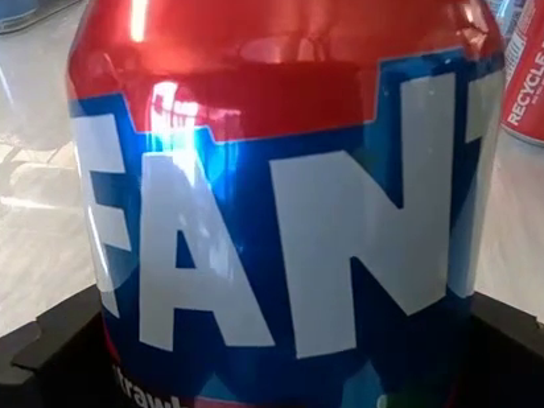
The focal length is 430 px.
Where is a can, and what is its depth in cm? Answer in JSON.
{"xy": [284, 112], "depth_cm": 5.1}
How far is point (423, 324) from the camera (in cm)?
6.1
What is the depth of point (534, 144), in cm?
23.4
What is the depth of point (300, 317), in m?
0.056
